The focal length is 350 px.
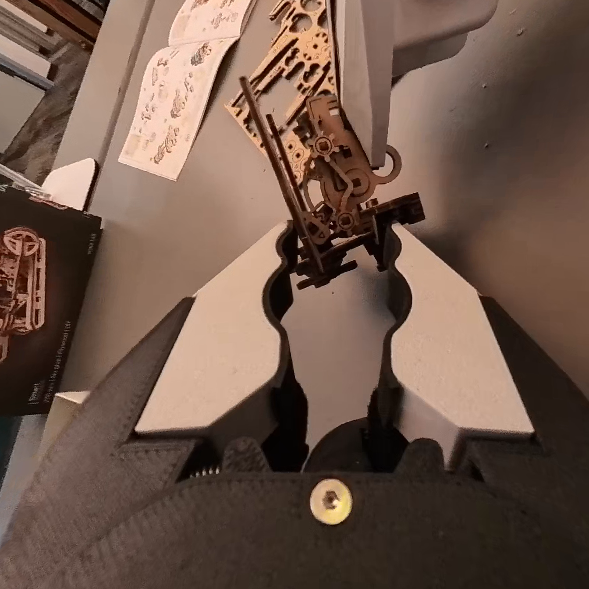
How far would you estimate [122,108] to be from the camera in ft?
1.506

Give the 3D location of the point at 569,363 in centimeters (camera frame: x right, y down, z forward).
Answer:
(10.9, 2.7, 12.9)

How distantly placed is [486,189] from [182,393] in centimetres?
15.9

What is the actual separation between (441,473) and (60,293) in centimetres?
41.6

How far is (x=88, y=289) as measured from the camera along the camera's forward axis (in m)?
0.404

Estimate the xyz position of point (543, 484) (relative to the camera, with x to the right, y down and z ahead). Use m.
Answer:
(0.039, 0.029, 0.054)

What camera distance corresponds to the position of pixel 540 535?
0.046 m

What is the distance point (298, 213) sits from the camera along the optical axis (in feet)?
0.433

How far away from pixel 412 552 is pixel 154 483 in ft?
0.132

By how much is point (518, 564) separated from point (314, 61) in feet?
0.956

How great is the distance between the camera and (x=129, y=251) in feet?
1.209

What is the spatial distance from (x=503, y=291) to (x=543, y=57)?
4.74 inches

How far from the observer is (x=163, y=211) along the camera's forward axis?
344mm

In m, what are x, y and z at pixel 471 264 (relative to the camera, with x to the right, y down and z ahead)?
(0.086, -0.015, 0.158)

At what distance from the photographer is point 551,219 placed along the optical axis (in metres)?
0.138

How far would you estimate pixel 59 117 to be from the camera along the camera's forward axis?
3.162 meters

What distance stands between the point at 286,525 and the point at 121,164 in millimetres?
459

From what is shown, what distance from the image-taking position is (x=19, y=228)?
1.176 feet
